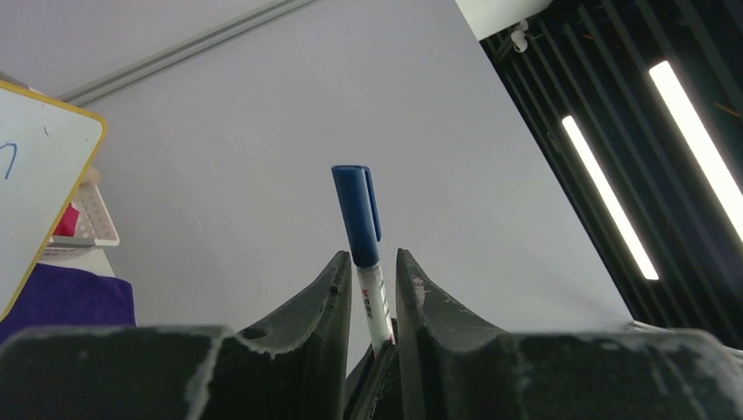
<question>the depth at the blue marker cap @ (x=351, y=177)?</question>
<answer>0.13 metres</answer>
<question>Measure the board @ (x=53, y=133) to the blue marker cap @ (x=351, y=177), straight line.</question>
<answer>0.41 metres</answer>
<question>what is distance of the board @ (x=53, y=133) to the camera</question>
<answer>0.38 metres</answer>
